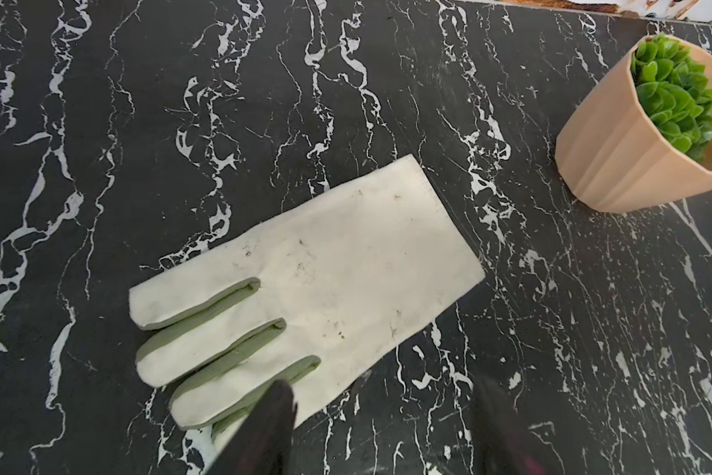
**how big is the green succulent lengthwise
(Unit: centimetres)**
It measures roughly 9.8 centimetres.

